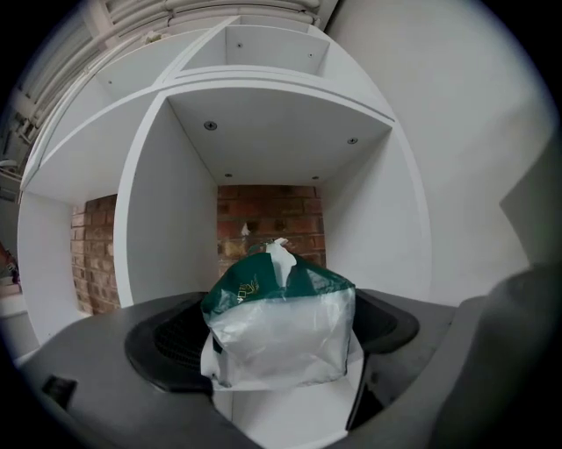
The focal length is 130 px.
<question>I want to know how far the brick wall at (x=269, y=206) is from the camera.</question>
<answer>About 0.396 metres.</answer>
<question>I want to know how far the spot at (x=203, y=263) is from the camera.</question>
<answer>About 0.199 metres.</answer>
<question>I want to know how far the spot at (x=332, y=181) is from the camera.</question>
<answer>About 0.281 metres.</answer>
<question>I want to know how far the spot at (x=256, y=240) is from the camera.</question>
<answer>About 0.379 metres.</answer>
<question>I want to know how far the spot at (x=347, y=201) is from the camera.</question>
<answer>About 0.240 metres.</answer>
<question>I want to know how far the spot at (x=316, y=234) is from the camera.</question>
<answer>About 0.416 metres.</answer>
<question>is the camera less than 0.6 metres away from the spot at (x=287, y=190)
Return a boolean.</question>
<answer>True</answer>
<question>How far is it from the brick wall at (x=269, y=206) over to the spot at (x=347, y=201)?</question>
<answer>About 0.227 metres.</answer>
